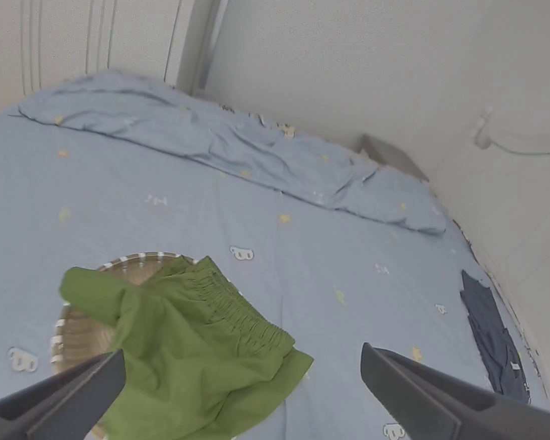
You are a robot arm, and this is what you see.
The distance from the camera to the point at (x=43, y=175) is 46 cm.
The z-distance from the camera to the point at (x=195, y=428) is 21 cm.
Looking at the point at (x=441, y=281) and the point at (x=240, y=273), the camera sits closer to the point at (x=240, y=273).
